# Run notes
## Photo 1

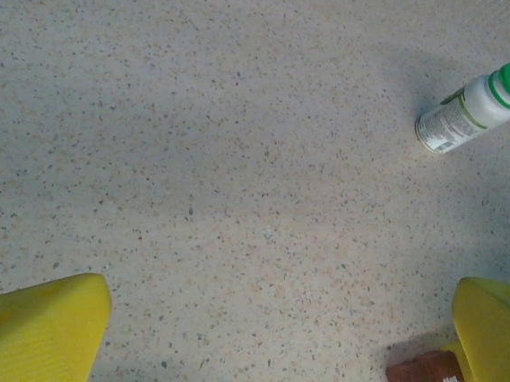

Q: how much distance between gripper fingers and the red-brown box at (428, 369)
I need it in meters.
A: 0.239 metres
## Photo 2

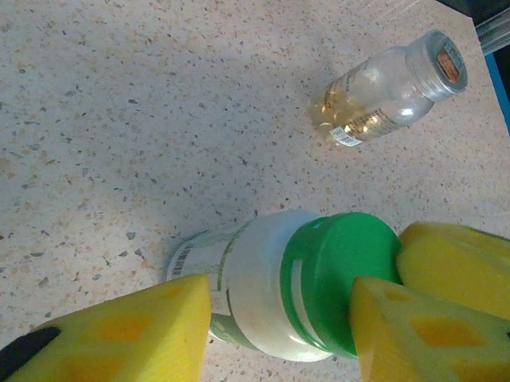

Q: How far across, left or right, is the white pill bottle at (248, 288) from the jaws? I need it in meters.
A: 0.010 metres to the left
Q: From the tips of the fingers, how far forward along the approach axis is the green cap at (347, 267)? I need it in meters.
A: 0.009 metres
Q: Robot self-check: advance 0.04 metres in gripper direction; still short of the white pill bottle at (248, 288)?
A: Nope
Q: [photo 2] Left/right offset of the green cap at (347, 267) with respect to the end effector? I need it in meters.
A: 0.020 metres to the right
